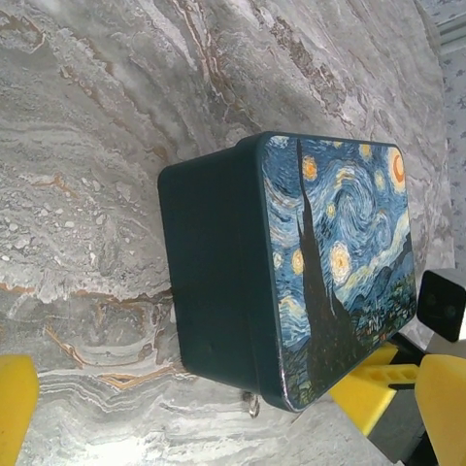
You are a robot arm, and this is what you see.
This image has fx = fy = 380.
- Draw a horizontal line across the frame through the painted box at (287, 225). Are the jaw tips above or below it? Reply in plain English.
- The jaw tips appear below the painted box at (287, 225) in the frame.
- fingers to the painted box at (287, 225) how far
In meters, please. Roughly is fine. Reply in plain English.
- About 0.09 m straight-line.
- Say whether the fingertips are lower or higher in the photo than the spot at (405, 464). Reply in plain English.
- The fingertips are higher in the photo.
